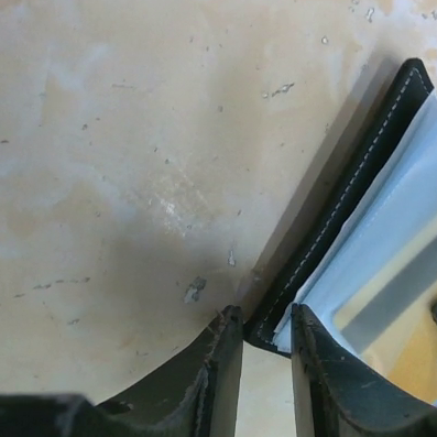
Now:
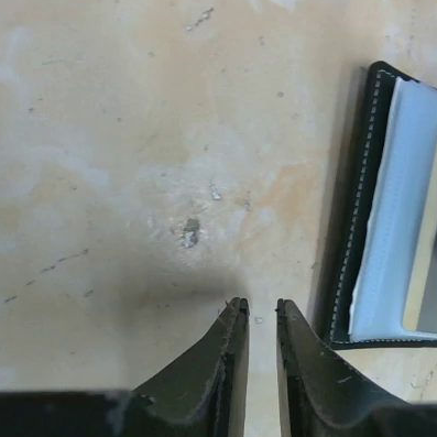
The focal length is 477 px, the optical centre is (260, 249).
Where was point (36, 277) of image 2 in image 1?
[27, 292]
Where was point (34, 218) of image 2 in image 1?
[48, 233]
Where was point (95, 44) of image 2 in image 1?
[171, 82]
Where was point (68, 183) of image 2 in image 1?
[95, 208]
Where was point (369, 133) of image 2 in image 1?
moved
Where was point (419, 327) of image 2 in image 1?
out of view
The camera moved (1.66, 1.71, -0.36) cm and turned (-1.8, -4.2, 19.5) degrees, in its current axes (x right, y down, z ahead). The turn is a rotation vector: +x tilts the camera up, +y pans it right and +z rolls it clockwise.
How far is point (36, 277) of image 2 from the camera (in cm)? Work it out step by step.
Same point in image 1: (27, 292)
Lens distortion: small
With the camera's turn undone = (27, 292) rotated by (1.8, 4.2, -19.5) degrees = (93, 343)
Parallax in y = 343 − 277 = 66 px
Pixels from centre = 343 − 249 = 94 px
Depth = (focal length × move down − pixels from centre × move ahead) ÷ parallax = (477 × 1.71 − 94 × (-0.36)) ÷ 66 = (815.67 − (-33.84)) ÷ 66 = 849.51 ÷ 66 = 12.9 cm
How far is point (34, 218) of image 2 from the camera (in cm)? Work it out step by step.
Same point in image 1: (48, 233)
Lens distortion: small
With the camera's turn undone = (48, 233) rotated by (1.8, 4.2, -19.5) degrees = (92, 283)
Parallax in y = 283 − 218 = 65 px
Pixels from centre = 283 − 249 = 34 px
Depth = (focal length × move down − pixels from centre × move ahead) ÷ parallax = (477 × 1.71 − 34 × (-0.36)) ÷ 65 = (815.67 − (-12.24)) ÷ 65 = 827.91 ÷ 65 = 12.7 cm
